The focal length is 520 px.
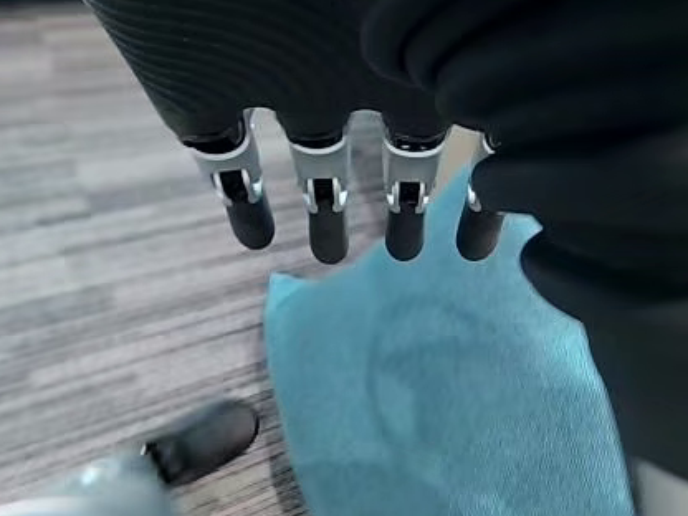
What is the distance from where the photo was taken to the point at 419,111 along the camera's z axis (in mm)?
117

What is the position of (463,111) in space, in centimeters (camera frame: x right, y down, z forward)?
(1.6, -1.9, 7.2)

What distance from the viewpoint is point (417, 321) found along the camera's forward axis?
370mm

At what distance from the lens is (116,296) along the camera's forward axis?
24.60 inches

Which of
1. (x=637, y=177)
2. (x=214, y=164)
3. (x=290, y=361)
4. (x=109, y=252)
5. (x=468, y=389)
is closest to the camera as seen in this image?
(x=637, y=177)

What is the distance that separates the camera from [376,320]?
0.409m

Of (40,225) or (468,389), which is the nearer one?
(468,389)

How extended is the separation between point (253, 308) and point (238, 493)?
21.7cm

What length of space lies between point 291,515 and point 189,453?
126mm

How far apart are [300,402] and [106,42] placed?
60.0 centimetres

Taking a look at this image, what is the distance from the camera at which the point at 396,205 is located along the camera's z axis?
0.179 metres

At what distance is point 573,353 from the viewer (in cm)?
27.6

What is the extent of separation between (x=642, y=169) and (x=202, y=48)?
72mm

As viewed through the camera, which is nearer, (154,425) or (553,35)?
(553,35)

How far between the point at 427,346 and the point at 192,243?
40.6 centimetres

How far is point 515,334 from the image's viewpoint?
30.4cm

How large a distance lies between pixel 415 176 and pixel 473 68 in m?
0.097

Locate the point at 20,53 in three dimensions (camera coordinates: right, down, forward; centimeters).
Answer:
(-41.8, -26.0, 77.2)

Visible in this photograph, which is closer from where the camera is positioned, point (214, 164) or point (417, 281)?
point (214, 164)

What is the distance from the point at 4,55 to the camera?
76.7cm

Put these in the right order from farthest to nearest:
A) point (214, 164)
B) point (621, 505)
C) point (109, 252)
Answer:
point (109, 252) → point (621, 505) → point (214, 164)

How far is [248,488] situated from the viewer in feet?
1.754

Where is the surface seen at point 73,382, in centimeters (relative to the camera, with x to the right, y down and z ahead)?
(-28.7, 13.6, 57.1)
